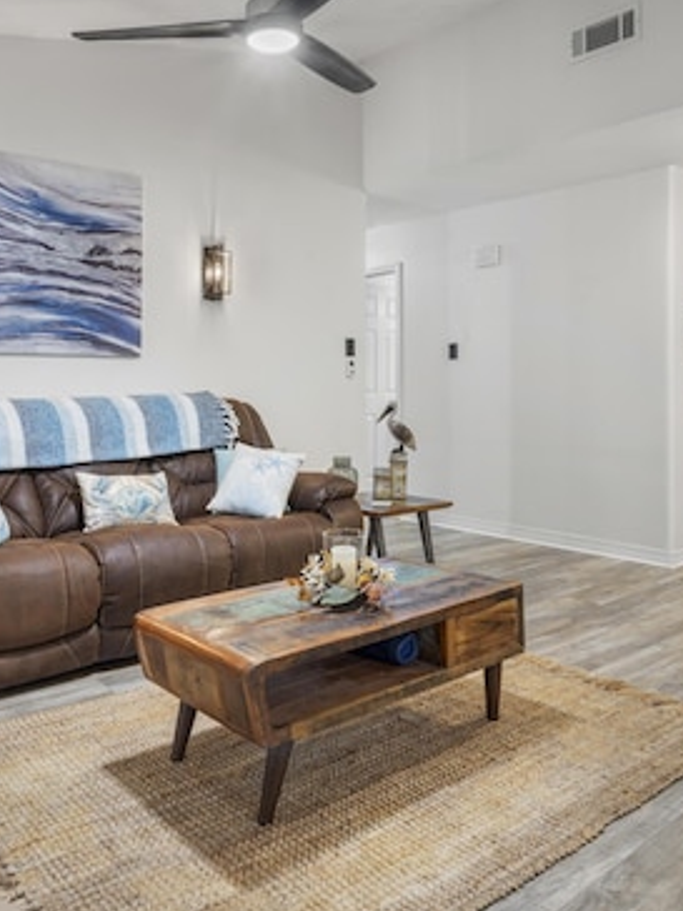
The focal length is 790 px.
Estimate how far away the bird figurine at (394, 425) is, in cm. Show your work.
Endpoints: (388, 400), (415, 451)
Real size ≈ 32.3 cm
Apparent size = √((415 - 388)² + (451 - 400)²) = 58 px
Depth = focal length × real size / apparent size = 790 × 32.3 / 58 = 439.9 cm
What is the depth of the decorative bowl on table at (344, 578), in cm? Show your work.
Endpoints: (296, 578), (391, 589)
Real size ≈ 28.1 cm
Apparent size = √((391 - 296)² + (589 - 578)²) = 96 px
Depth = focal length × real size / apparent size = 790 × 28.1 / 96 = 231.2 cm
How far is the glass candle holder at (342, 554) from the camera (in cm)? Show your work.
Endpoints: (342, 528), (342, 586)
Real size ≈ 17.3 cm
Apparent size = 586 - 528 = 58 px
Depth = focal length × real size / apparent size = 790 × 17.3 / 58 = 235.6 cm
